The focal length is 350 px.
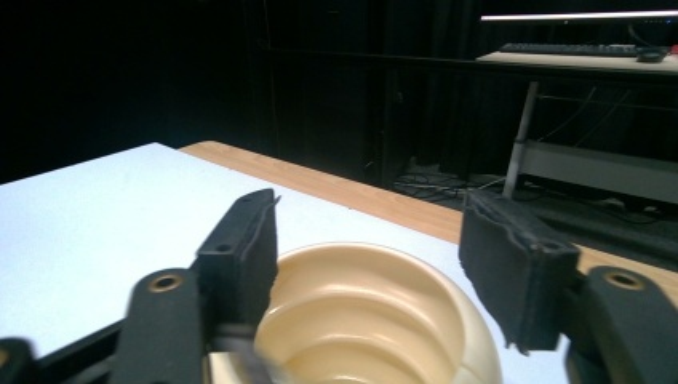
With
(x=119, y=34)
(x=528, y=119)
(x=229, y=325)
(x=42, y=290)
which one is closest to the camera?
(x=229, y=325)

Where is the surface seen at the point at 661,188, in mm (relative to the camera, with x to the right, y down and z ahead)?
(1215, -15, 1300)

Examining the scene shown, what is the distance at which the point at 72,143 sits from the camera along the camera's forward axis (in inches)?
40.84

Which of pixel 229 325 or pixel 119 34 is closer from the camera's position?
pixel 229 325

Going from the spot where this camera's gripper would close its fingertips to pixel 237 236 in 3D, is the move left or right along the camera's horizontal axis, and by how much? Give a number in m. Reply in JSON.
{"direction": "left", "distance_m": 0.030}

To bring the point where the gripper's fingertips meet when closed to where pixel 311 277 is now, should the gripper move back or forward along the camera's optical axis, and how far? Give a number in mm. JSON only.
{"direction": "forward", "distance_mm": 44}

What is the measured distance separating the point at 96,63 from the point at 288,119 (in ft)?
2.32

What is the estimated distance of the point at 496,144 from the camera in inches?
73.35

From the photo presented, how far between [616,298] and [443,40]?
1996 mm

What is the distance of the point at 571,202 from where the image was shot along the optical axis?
1799 millimetres

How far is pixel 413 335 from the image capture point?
161mm

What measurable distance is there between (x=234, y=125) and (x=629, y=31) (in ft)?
4.85

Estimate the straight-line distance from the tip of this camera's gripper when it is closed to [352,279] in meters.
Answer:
0.06

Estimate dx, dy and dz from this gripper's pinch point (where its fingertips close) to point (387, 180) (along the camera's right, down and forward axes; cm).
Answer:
(24.0, -6.7, 164.8)

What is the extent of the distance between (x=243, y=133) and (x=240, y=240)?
4.988ft

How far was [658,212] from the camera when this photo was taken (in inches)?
63.24

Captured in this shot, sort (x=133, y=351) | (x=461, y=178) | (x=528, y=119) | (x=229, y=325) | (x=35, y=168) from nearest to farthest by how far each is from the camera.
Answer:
1. (x=133, y=351)
2. (x=229, y=325)
3. (x=35, y=168)
4. (x=528, y=119)
5. (x=461, y=178)

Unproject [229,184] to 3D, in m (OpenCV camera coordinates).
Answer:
(-0.138, -0.009, 0.441)

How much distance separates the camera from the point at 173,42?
1.20 meters

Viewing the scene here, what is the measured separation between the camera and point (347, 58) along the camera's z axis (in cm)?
114.8

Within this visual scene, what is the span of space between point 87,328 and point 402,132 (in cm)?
170.8

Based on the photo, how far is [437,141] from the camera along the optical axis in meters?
2.04

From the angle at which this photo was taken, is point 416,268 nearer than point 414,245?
Yes

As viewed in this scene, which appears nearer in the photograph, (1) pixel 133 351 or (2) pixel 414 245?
(1) pixel 133 351

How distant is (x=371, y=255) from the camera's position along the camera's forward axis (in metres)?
0.15

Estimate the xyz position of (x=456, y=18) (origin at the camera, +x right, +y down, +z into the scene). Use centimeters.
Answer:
(59.4, -87.3, 173.9)

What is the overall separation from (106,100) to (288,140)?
69.9 centimetres
